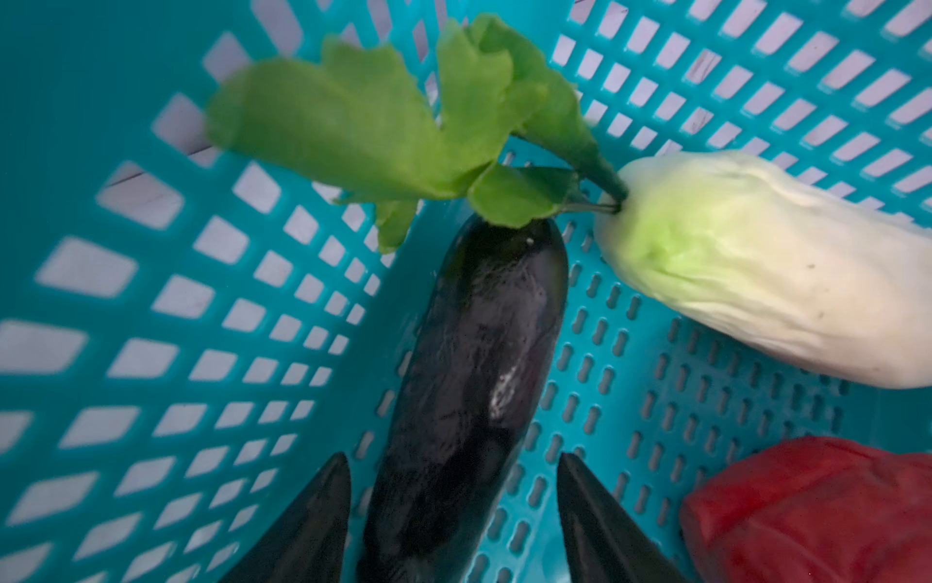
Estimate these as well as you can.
### If a robot asked for the rightmost of the cabbage at (x=756, y=277) and the eggplant at (x=484, y=353) picked the cabbage at (x=756, y=277), did it make a mistake?
no

### Which direction, right or left in the image, do you nudge the eggplant at (x=484, y=353) to move it farther from the cabbage at (x=756, y=277)?
left

